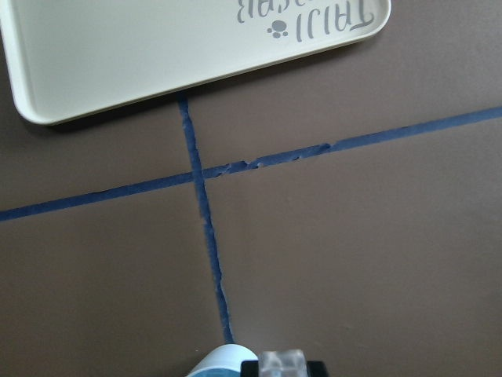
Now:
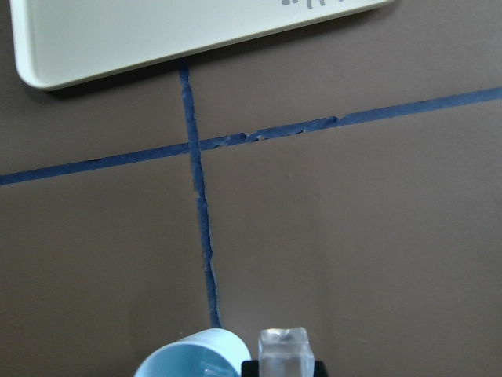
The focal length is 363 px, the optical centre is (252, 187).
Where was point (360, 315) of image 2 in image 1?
[359, 322]
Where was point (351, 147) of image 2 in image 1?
[343, 171]
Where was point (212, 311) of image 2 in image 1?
[225, 328]
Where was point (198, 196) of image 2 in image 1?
[204, 222]
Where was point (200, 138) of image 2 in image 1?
[203, 167]
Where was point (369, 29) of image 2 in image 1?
[354, 60]
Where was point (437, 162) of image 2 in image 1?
[419, 182]
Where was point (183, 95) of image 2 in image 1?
[184, 126]
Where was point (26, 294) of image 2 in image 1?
[42, 325]
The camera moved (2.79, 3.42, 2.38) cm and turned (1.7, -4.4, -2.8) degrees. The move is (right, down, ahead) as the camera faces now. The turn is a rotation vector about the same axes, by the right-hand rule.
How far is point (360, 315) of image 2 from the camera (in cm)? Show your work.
Same point in image 1: (359, 322)
Lens distortion: small
With the camera's turn undone = (359, 322) rotated by (-1.7, 4.4, 2.8) degrees = (384, 344)
Disparity in y = 344 - 315 = 29 px
Pixels from centre = 344 - 187 = 157 px
Depth = (focal length * move down - pixels from centre * move ahead) / disparity = (363 * 3.42 - 157 * 2.38) / 29 = (1241.46 - 373.66) / 29 = 867.8 / 29 = 29.9 cm
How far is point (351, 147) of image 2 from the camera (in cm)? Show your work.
Same point in image 1: (343, 171)
Lens distortion: small
With the camera's turn undone = (343, 171) rotated by (-1.7, 4.4, 2.8) degrees = (374, 187)
Disparity in y = 187 - 147 = 40 px
Pixels from centre = 187 - 187 = 0 px
Depth = (focal length * move down - pixels from centre * move ahead) / disparity = (363 * 3.42 - 0 * 2.38) / 40 = (1241.46 - 0) / 40 = 1241.46 / 40 = 31.0 cm
